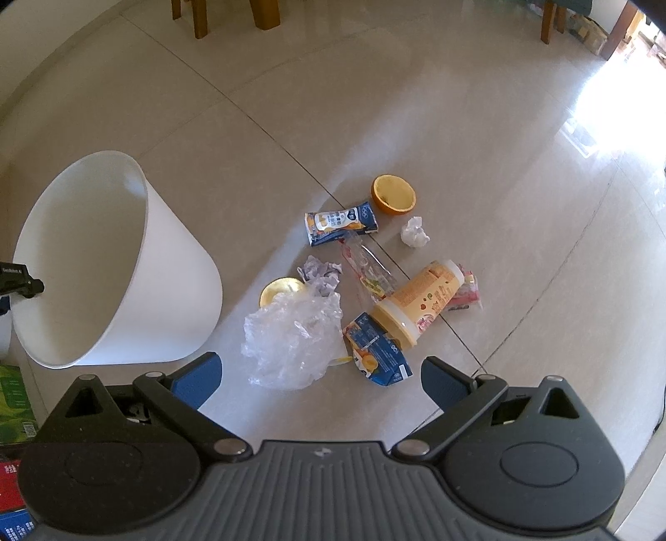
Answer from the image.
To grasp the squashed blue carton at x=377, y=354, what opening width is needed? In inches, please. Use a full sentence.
From the image, the width of the squashed blue carton at x=377, y=354 is estimated at 2.5 in.

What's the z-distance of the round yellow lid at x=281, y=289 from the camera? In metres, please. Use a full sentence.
The camera is separated from the round yellow lid at x=281, y=289 by 0.446 m.

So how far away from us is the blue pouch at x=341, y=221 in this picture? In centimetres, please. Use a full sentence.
The range from the camera to the blue pouch at x=341, y=221 is 46.1 cm.

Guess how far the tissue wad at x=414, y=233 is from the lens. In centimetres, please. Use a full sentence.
Relative to the camera, the tissue wad at x=414, y=233 sits at a depth of 47.1 cm.

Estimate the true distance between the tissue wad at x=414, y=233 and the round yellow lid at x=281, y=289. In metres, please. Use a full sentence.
The tissue wad at x=414, y=233 and the round yellow lid at x=281, y=289 are 0.226 m apart.

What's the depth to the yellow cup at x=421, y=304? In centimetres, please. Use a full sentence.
The yellow cup at x=421, y=304 sits 40.1 cm from the camera.

